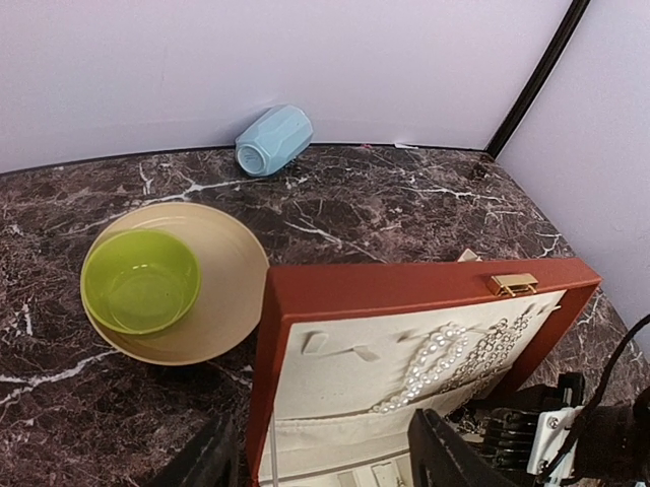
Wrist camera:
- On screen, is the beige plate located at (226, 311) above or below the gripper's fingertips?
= above
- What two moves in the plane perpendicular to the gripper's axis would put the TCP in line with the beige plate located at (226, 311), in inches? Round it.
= 4 left / 4 down
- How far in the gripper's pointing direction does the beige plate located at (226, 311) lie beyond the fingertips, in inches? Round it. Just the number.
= 9
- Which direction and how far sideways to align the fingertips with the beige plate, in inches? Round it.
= 4 left
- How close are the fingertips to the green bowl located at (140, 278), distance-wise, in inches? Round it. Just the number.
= 11
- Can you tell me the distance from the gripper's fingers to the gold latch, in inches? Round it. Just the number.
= 4
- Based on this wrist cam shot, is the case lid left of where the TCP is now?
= no
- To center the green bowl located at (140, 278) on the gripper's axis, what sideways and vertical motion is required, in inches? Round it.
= 7 left / 3 down
